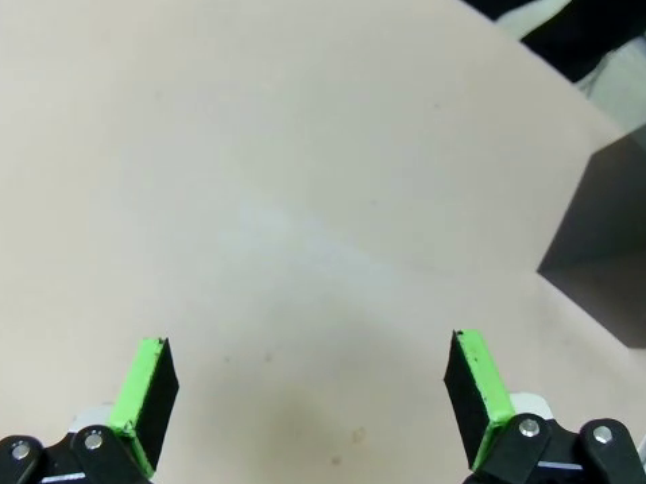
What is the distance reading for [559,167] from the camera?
351 mm

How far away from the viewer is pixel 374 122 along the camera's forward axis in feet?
1.117

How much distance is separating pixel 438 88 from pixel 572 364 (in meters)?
0.231

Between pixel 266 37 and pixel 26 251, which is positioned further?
pixel 266 37

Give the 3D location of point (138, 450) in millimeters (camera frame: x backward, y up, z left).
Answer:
(-96, -46, 40)

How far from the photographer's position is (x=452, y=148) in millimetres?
344

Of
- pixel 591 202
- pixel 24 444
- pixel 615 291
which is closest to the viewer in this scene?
pixel 24 444

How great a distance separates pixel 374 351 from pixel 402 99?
18.0 centimetres

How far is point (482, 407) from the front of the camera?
99 mm

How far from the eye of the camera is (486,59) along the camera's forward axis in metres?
0.359

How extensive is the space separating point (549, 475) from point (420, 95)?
1.007 ft

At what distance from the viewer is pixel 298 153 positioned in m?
0.332

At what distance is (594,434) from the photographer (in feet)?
0.274

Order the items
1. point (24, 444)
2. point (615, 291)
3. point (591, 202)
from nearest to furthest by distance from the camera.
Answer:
point (24, 444)
point (615, 291)
point (591, 202)

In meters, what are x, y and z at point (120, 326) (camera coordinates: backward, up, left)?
(-0.301, -0.057, 0.132)

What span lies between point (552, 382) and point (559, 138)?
7.39 inches

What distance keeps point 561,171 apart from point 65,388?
0.396 meters

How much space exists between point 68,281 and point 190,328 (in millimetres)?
92

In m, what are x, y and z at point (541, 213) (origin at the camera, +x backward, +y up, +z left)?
(-0.344, 0.020, -0.164)

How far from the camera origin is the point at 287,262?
31.9 centimetres

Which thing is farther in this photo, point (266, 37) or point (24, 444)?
point (266, 37)

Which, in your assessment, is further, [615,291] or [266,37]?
[266,37]

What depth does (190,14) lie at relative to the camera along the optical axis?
13.40 inches
